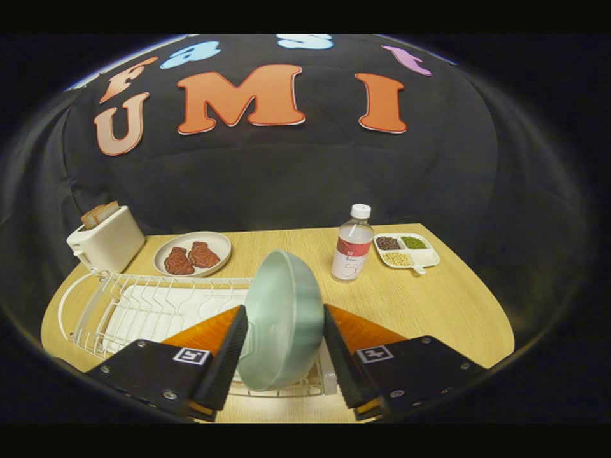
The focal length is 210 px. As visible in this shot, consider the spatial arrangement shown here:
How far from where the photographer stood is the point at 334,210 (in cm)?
68.5

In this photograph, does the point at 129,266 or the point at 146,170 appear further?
the point at 146,170

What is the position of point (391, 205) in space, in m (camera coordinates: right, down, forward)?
(0.303, -0.097, 0.688)

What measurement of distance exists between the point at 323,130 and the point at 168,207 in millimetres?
580

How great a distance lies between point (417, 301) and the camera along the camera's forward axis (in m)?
0.354

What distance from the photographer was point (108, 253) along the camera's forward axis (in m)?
0.319

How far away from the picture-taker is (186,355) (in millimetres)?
61

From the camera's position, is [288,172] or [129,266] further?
[288,172]

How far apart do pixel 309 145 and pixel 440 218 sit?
1.990 ft

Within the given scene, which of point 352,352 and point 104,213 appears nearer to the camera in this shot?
point 352,352

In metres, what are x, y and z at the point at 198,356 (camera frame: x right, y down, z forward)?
(-0.043, 0.062, 0.063)

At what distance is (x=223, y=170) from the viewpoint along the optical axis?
0.564 m

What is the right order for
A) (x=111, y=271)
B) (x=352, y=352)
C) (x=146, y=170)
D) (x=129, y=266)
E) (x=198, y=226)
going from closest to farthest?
(x=352, y=352) < (x=111, y=271) < (x=129, y=266) < (x=146, y=170) < (x=198, y=226)

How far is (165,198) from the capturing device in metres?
0.588

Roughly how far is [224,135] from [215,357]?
0.595 m

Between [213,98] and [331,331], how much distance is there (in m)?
0.631

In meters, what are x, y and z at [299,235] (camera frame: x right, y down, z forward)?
(-0.016, 0.019, 0.564)

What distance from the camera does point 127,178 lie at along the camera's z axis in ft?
1.689

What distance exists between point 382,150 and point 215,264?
1.945ft

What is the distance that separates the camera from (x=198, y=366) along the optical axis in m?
0.056

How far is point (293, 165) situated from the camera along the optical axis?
582 mm

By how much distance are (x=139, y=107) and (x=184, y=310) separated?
26.83 inches

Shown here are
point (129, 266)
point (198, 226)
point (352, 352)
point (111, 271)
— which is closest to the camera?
point (352, 352)
